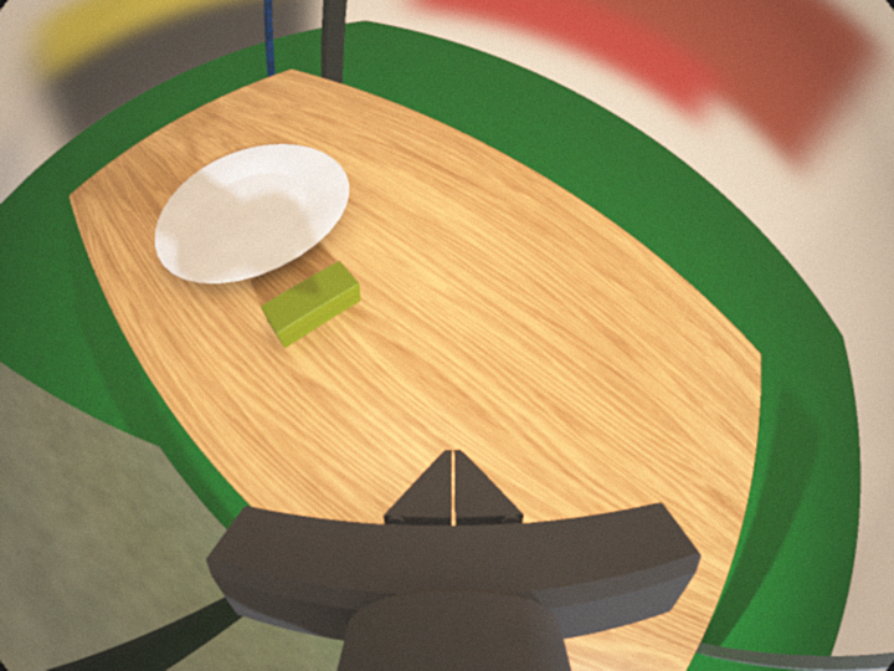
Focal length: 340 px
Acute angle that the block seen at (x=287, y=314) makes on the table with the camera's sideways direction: 42 deg
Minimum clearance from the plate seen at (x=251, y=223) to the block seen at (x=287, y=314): 3.5 centimeters
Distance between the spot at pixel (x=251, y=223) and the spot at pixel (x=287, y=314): 15.4 centimeters
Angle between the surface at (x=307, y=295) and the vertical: 90 deg
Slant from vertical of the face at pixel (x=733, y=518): 90 deg
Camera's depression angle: 60 deg
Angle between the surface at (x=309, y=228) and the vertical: 75 deg
